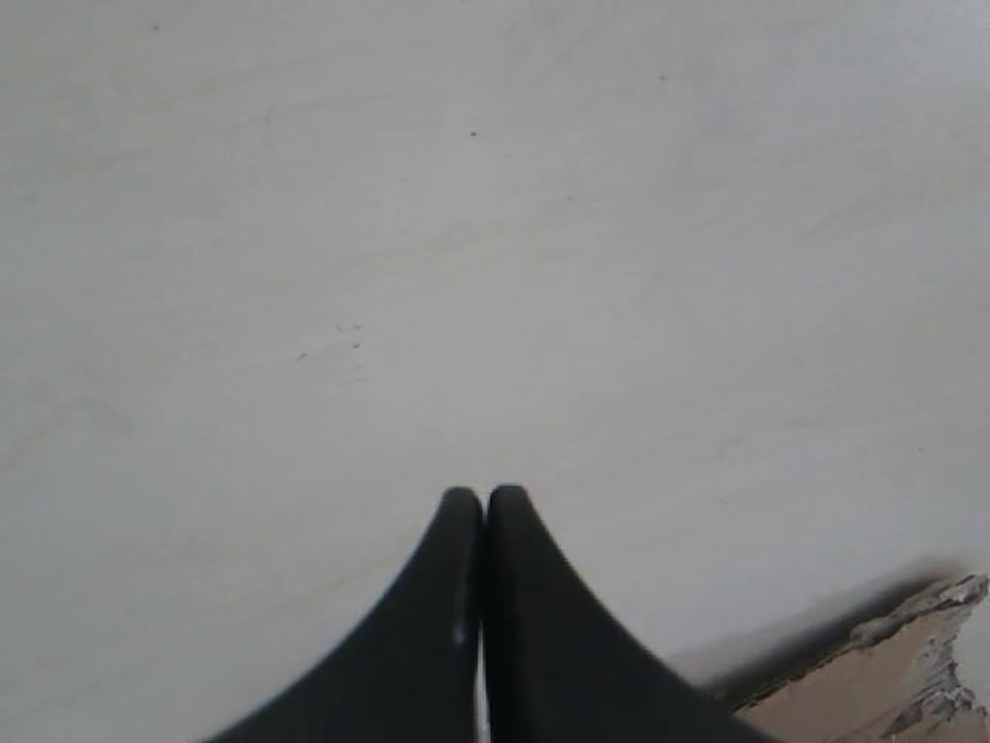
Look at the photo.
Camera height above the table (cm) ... 15.4
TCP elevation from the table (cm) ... 6.6
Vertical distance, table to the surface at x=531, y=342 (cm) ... 0.0
